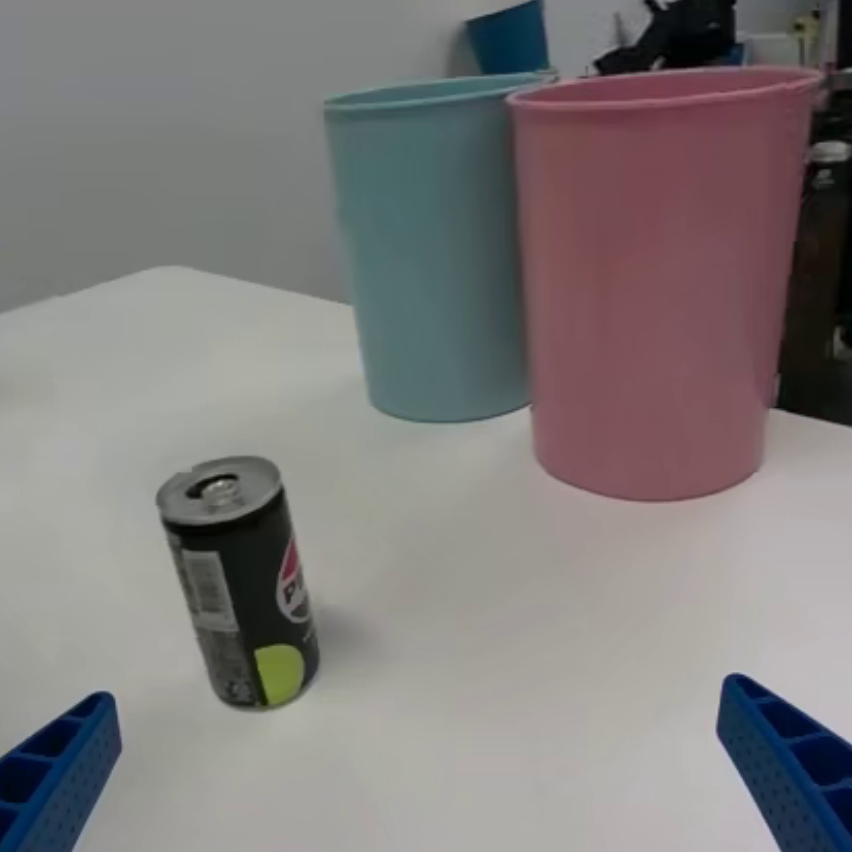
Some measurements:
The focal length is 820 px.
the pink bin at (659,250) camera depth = 16.0 inches
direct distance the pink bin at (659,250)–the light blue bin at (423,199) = 7.0 inches
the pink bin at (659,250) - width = 5.6 inches
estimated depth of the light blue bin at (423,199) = 20.5 inches
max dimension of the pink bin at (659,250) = 10.4 inches
